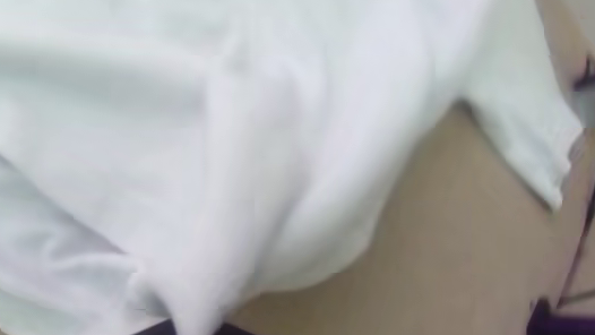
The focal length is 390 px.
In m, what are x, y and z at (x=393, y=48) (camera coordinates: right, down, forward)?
(0.073, -0.086, 0.271)

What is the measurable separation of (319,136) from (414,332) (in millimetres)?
141

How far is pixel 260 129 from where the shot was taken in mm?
204

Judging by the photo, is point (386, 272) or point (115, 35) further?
point (386, 272)

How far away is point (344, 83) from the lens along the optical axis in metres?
0.241

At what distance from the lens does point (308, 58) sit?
0.781 ft

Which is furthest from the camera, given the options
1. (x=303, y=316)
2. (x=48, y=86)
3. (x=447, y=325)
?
(x=447, y=325)

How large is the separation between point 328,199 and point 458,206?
0.417ft

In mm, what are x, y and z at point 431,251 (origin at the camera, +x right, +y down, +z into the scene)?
(95, 54, 257)

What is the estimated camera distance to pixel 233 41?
0.720 ft

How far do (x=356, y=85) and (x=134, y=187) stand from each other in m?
0.148

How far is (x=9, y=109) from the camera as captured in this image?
6.20 inches

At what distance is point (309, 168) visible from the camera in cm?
20.8

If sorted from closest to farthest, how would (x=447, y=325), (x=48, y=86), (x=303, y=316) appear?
(x=48, y=86), (x=303, y=316), (x=447, y=325)

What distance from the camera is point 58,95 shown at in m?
0.170

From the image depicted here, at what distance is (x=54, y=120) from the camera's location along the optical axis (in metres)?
0.167

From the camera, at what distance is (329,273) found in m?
0.217

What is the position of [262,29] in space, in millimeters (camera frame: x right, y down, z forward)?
(-18, -85, 232)

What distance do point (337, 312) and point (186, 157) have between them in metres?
0.122

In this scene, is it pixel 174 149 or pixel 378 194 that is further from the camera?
pixel 378 194

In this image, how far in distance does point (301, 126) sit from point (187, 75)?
68mm

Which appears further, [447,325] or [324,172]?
[447,325]

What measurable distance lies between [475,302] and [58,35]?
332 millimetres
